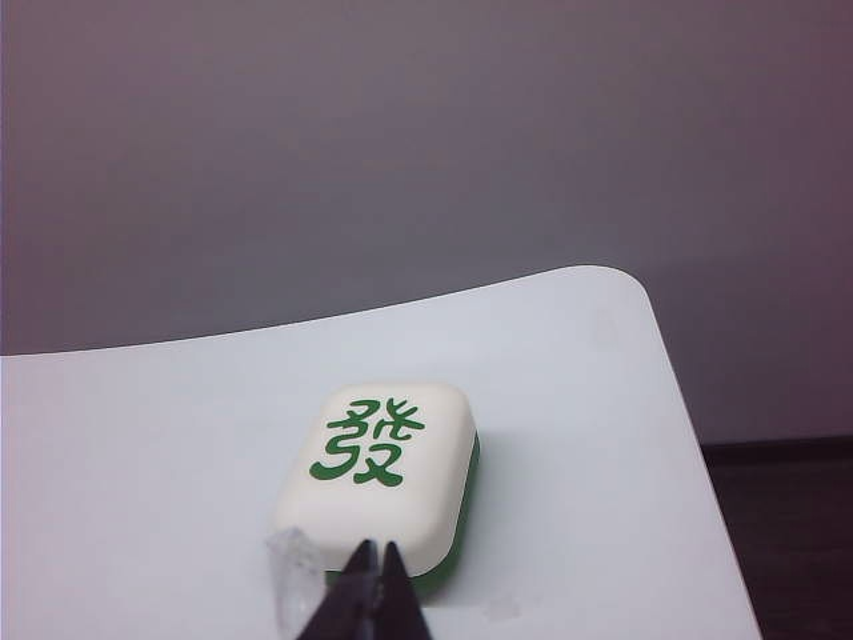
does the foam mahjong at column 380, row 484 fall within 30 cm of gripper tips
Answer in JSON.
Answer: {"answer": true}
